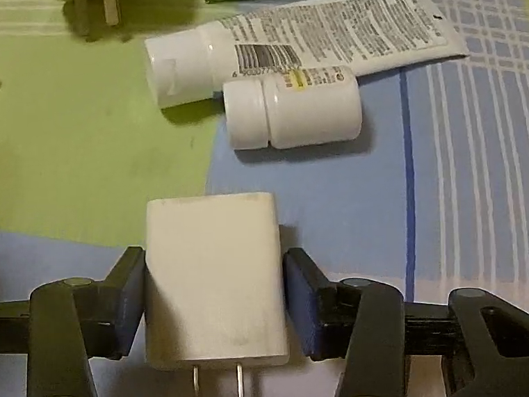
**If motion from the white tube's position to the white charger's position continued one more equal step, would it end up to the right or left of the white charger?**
left

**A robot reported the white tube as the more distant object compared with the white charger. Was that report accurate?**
yes

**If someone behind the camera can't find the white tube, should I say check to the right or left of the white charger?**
right

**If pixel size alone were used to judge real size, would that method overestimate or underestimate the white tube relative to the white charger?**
underestimate

